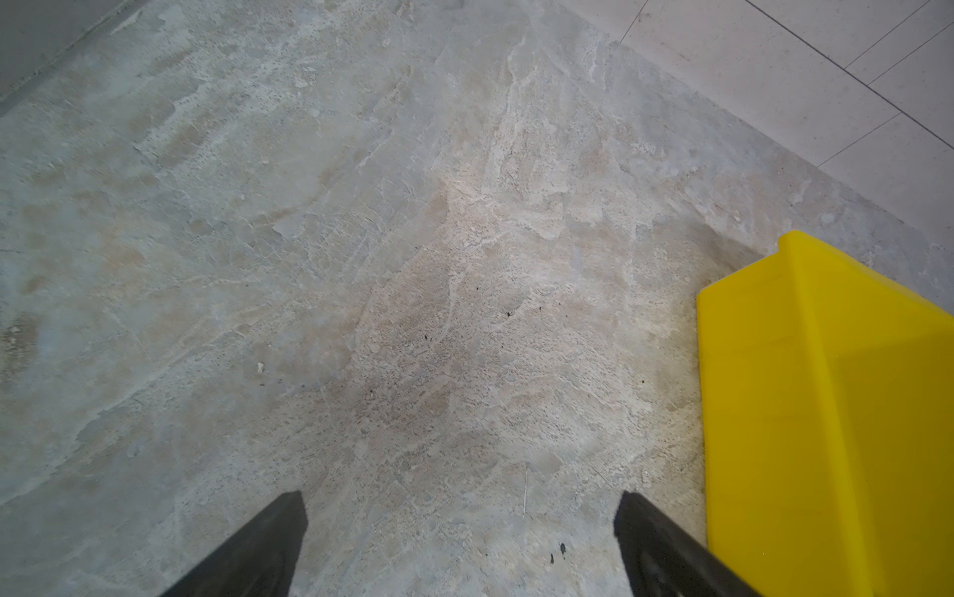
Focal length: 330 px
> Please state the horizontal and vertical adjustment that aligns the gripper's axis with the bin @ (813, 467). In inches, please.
right: 7.0 inches and down: 2.1 inches
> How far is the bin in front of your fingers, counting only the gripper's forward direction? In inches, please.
2.1 inches
